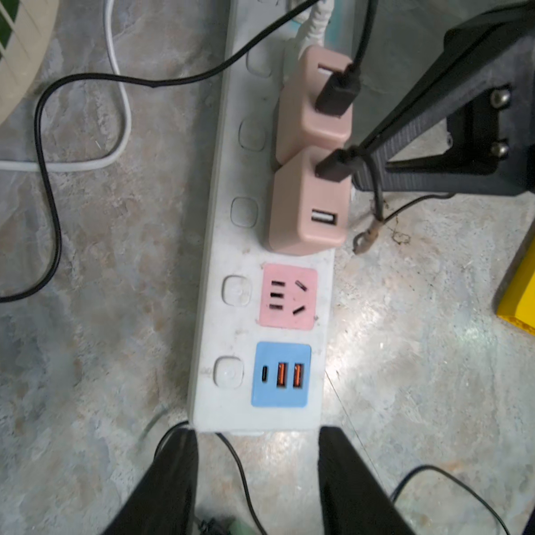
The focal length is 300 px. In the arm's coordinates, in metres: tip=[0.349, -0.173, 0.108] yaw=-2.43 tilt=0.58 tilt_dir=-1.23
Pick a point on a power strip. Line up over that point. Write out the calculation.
Power strip: pixel (264, 307)
Spot straight below the gripper: (229, 378)
Error right in the picture ≈ 0.020 m
Error up in the picture ≈ 0.036 m
Picture right, in the arm's axes = (cos(yaw), sin(yaw)) = (cos(-2.43), sin(-2.43)) = (-0.757, -0.653)
Picture up, in the arm's axes = (-sin(yaw), cos(yaw)) = (0.653, -0.757)
Move = error right × picture right + error up × picture up = 0.020 × (-0.757, -0.653) + 0.036 × (0.653, -0.757) = (0.008, -0.040) m
New position = tip + move = (0.349, -0.173) + (0.008, -0.040) = (0.357, -0.213) m
Length of the move = √(0.008² + (-0.040)²) = 0.041 m
Lined up before the move (within 0.02 m)? 0.041 ≥ 0.02, so no
